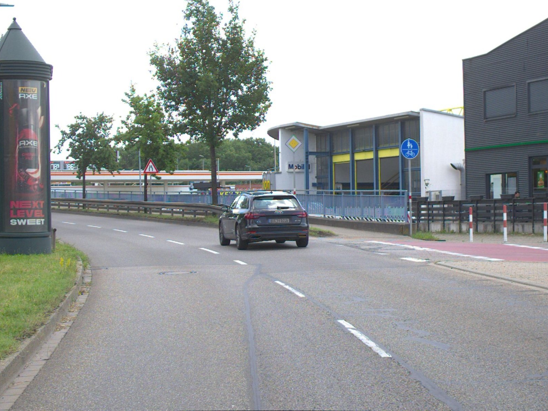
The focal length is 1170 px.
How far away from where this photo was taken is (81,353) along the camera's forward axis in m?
11.5

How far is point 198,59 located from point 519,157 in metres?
13.7

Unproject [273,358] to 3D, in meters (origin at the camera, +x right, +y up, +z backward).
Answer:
(0.00, -1.43, -11.04)

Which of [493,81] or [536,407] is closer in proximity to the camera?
[536,407]

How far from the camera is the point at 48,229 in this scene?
26439 mm

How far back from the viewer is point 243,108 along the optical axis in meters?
48.9

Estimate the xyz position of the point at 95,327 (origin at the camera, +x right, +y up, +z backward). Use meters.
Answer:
(-2.10, -1.42, -13.77)

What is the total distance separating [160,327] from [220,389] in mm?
4678

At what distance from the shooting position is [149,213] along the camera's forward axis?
61.7 meters

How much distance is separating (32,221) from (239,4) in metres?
24.0

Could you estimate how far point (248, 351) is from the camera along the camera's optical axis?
11.5 meters

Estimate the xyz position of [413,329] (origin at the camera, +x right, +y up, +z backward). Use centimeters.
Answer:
(153, -135, -1285)

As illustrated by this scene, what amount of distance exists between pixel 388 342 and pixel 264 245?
1641 centimetres

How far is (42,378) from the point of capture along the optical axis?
999cm

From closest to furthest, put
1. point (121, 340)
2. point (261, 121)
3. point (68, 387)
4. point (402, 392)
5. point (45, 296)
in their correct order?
point (402, 392), point (68, 387), point (121, 340), point (45, 296), point (261, 121)

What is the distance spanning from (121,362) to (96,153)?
62.6 meters

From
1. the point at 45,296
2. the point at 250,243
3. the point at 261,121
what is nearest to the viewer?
the point at 45,296

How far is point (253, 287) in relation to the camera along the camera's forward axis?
63.7ft

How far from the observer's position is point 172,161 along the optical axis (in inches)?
2433

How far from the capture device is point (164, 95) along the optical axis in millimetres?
50651

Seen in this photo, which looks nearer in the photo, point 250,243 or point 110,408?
point 110,408

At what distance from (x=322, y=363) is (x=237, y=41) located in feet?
128

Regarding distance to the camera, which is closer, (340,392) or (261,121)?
(340,392)
